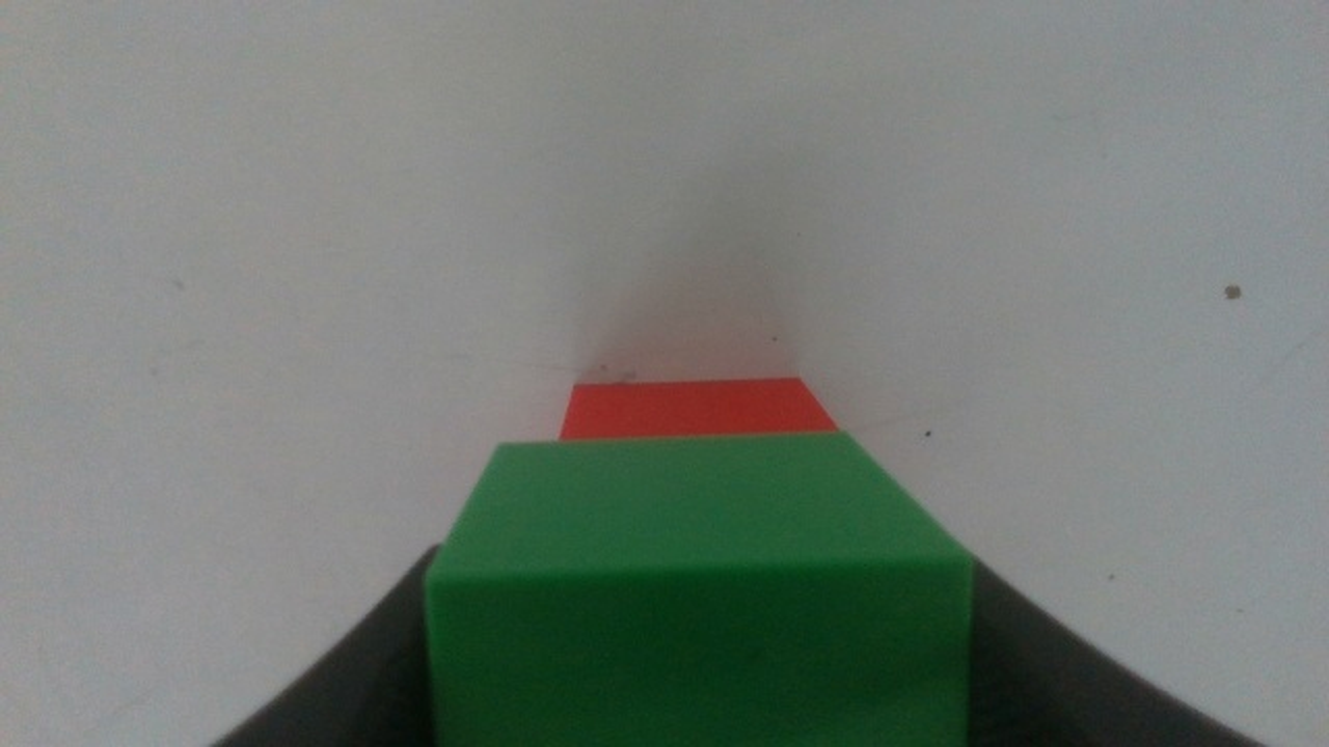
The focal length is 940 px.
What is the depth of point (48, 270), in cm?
18.2
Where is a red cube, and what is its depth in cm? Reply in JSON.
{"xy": [696, 407], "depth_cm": 18.8}
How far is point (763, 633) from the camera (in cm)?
9.2
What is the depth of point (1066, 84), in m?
0.19
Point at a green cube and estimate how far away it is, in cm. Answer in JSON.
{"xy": [700, 582], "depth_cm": 9.1}
